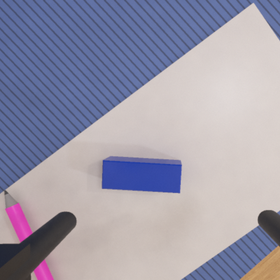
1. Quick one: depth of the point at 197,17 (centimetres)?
25.5 centimetres
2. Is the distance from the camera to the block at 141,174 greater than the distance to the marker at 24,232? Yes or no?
no
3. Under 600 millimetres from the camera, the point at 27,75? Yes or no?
yes
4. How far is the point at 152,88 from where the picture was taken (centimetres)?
26.5 centimetres
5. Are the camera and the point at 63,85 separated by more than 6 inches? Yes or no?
yes
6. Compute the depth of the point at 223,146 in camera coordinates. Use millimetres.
258 millimetres
